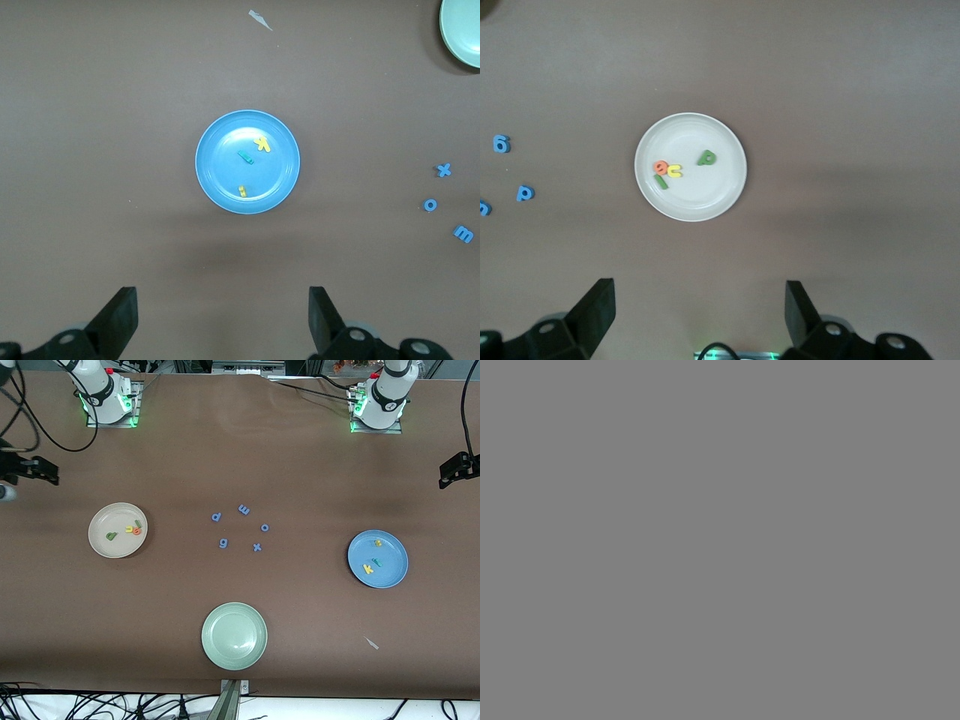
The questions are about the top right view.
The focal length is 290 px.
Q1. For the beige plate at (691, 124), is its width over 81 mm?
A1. Yes.

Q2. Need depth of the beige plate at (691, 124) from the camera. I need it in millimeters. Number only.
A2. 512

